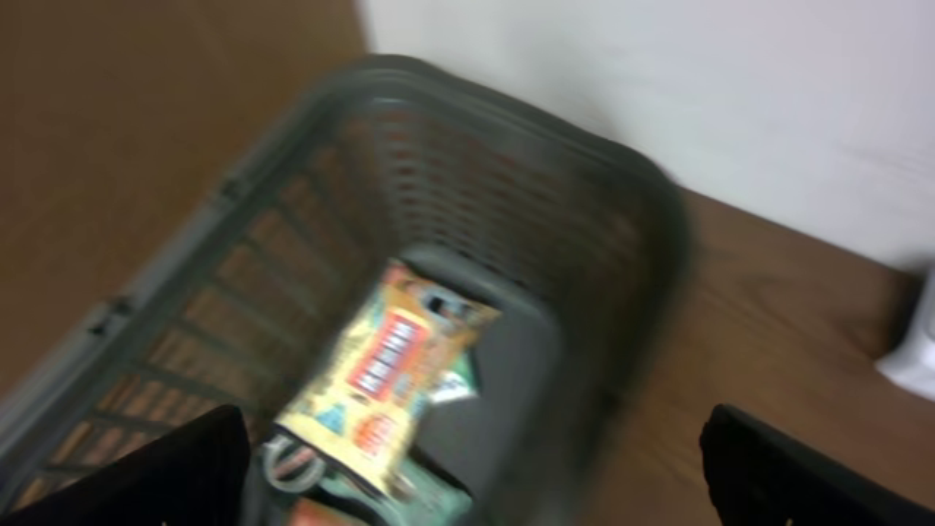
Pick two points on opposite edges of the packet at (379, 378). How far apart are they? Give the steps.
Real size ≈ 20.1 cm
Endpoints: (330, 459), (438, 285)
Apparent size = √((438 - 330)² + (459 - 285)²) = 205 px
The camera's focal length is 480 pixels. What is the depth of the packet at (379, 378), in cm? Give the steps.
Depth = focal length × real size / apparent size = 480 × 20.1 / 205 = 47.1 cm
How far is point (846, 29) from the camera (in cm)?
39.8
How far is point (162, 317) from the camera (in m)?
0.314
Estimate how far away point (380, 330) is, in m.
0.490
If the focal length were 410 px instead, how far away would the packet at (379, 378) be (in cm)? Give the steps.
Depth = focal length × real size / apparent size = 410 × 20.1 / 205 = 40.2 cm
